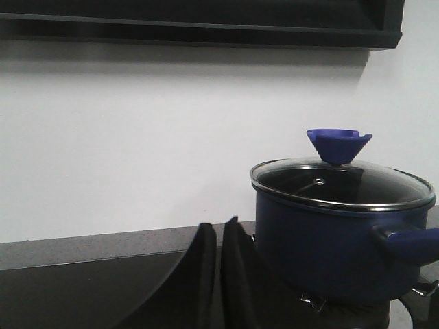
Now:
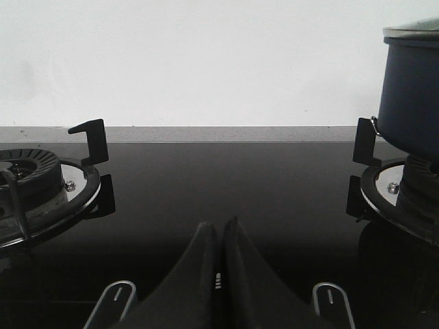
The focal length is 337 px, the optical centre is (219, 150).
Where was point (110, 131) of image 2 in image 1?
[1, 251]
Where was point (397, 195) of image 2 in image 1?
hidden
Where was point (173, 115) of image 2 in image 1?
[73, 226]
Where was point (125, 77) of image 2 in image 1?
[18, 192]
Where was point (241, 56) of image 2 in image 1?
[142, 166]
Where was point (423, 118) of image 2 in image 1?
[284, 254]
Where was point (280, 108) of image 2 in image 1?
[181, 210]
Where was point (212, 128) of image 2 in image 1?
[116, 236]
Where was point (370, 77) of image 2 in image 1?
hidden
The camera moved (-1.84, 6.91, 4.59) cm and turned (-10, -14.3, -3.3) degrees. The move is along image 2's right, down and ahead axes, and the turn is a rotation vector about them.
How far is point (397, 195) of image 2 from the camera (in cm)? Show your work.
Same point in image 1: hidden, so can't triangulate
Depth ≈ 31.0 cm
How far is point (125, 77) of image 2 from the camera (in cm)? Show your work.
Same point in image 1: (18, 192)
Lens distortion: small
With the camera's turn undone = (18, 192) rotated by (10, 14.3, 3.3) degrees = (119, 123)
Disparity in y = 123 - 77 = 46 px
Pixels from centre = 123 - 150 = -27 px
Depth = (focal length * move down - pixels from centre * move ahead) / disparity = (337 * 6.91 - (-27) * 4.59) / 46 = (2328.67 - (-123.93)) / 46 = 2452.6 / 46 = 53.3 cm
